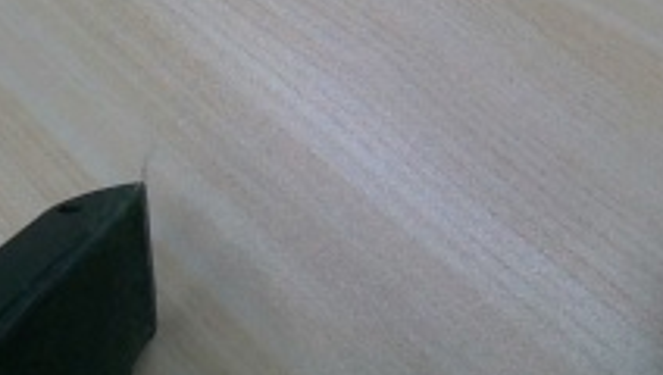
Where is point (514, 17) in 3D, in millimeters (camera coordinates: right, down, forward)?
(35, -32, 125)

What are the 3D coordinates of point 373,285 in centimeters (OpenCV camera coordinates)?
(0.7, 1.5, 10.4)

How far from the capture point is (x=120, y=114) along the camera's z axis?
121 mm

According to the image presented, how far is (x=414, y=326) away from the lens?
10.1 cm

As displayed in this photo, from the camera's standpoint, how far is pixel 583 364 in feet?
0.32

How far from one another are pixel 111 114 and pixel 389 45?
0.05 m

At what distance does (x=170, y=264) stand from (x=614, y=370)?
68 millimetres

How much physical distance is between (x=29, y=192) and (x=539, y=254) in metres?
0.08

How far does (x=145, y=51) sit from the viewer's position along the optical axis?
12.6cm

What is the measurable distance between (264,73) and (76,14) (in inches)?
1.55

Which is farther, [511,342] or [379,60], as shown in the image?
[379,60]

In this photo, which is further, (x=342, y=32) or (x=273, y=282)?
(x=342, y=32)

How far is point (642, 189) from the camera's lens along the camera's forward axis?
0.11m

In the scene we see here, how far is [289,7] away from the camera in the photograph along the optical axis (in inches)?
5.08

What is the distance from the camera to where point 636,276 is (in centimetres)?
10.1

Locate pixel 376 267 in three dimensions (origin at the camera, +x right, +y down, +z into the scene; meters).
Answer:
(0.007, 0.012, 0.105)

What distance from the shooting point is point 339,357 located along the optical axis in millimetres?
99

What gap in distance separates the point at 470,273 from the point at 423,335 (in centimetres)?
1.2

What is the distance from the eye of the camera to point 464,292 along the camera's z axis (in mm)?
102

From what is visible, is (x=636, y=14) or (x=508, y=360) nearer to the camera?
(x=508, y=360)
